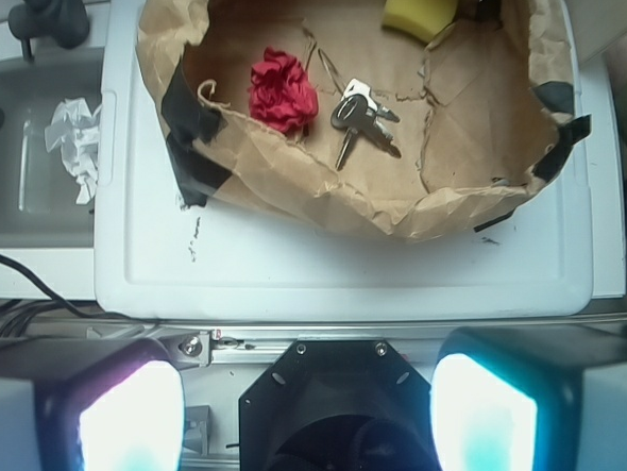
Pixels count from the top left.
<question>is the spot @ 342,269 behind the black mount plate @ 324,385 depth-wise
True or false?</question>
<answer>true</answer>
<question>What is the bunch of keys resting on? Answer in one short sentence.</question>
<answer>The keys are resting on crumpled brown paper.</answer>
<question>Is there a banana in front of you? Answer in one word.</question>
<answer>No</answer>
<question>Say how far the spot @ 342,269 is from the spot at 278,158.</question>
<answer>They're about 0.148 metres apart.</answer>
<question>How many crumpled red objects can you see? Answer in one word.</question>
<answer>One</answer>
